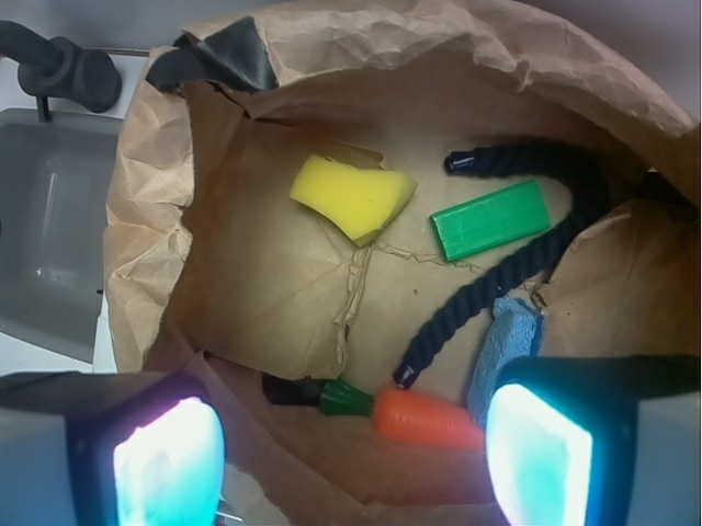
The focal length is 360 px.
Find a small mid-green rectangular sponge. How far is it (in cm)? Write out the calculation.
Location: (494, 219)
Edges: (439, 238), (544, 202)
Size in pixels = √((544 - 439)² + (238 - 202)²) = 111 px
Physical size ≈ 6.2 cm
Depth = focal length · physical size / size in pixels = 360 · 6.2 / 111 = 20.1 cm
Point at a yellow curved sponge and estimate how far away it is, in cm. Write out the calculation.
Location: (359, 199)
Edges: (309, 159), (392, 217)
Size in pixels = √((392 - 309)² + (217 - 159)²) = 101 px
Physical size ≈ 5.4 cm
Depth = focal length · physical size / size in pixels = 360 · 5.4 / 101 = 19.2 cm
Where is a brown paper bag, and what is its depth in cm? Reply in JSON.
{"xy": [247, 279], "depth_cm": 22.9}
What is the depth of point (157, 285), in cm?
12.0
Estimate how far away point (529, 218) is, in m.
0.199
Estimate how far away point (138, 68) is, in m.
0.253
